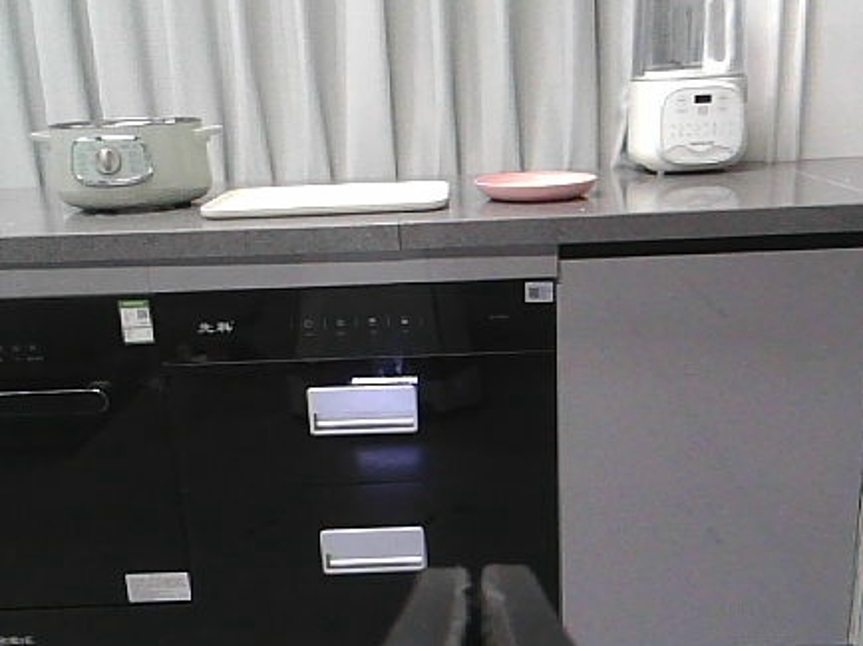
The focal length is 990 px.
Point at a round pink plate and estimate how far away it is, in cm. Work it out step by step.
Pixel: (519, 185)
Edge pixels: (478, 186), (589, 186)
Apparent size = 589 - 478 = 111 px
True size ~ 17.1 cm
Distance from the camera = focal length * true size / apparent size = 990 * 17.1 / 111 = 152.5 cm
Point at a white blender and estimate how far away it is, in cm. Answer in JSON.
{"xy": [687, 96], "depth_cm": 171.5}
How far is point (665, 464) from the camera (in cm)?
149.9
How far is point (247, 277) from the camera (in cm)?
140.8
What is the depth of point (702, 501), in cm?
152.1
